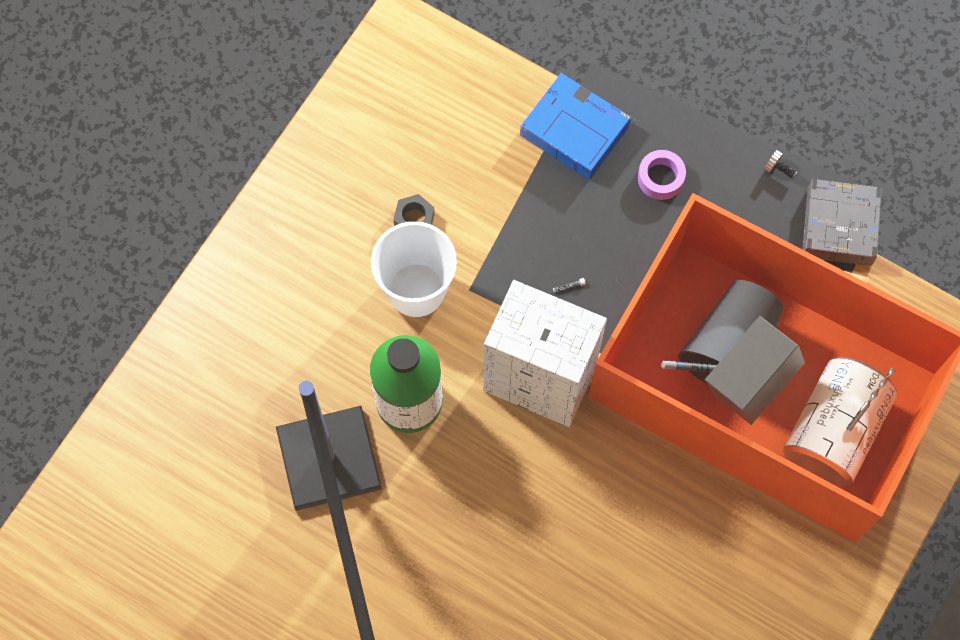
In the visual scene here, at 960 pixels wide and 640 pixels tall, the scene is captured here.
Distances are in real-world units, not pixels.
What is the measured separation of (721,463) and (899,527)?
0.187 metres

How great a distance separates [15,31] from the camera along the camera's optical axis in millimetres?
2736

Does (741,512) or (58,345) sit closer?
(741,512)

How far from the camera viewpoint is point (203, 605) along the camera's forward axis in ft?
5.685

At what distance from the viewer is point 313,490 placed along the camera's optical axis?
1.754 meters

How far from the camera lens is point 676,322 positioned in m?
1.822

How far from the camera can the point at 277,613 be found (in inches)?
68.13

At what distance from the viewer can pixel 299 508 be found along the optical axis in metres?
1.754

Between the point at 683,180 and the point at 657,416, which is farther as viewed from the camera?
the point at 683,180

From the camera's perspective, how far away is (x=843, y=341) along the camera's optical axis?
1.816m

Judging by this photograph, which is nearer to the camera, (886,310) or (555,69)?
(886,310)

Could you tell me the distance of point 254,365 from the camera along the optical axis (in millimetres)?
1809

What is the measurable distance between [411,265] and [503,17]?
1002 millimetres

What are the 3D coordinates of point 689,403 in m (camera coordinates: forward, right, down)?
(1.795, 0.212, 0.084)

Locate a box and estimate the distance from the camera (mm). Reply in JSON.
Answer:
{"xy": [575, 126], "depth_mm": 1864}

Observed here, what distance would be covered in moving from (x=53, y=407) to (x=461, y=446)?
0.968 meters

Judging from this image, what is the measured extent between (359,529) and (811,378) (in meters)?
0.481

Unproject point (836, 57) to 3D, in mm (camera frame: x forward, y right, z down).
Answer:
(2728, 547, -403)
